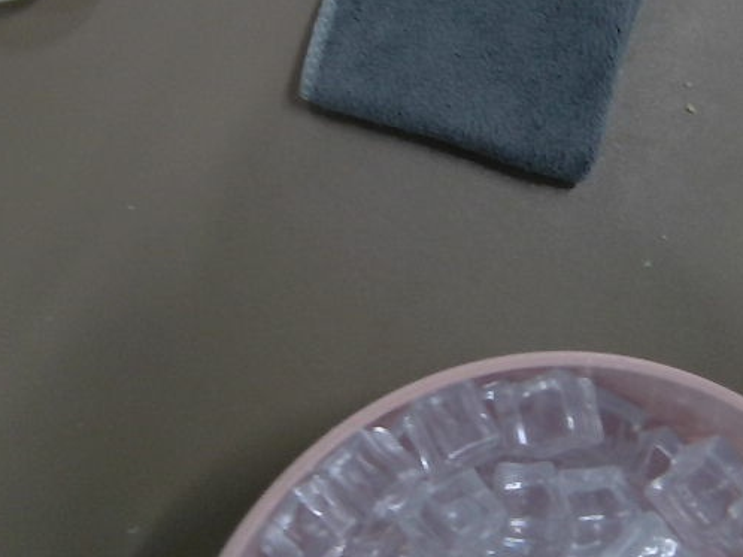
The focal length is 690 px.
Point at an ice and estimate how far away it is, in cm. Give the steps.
Pixel: (527, 492)
Opposite edges: (505, 511), (563, 501)
Span in pixels = sqrt((563 - 505)^2 + (511 - 501)^2) = 59 px
True span: about 1.9 cm
Distance = focal length * true span / span in pixels = 690 * 1.9 / 59 = 22.2 cm
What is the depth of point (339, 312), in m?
0.28
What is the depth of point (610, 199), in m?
0.29
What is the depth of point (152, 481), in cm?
26.6
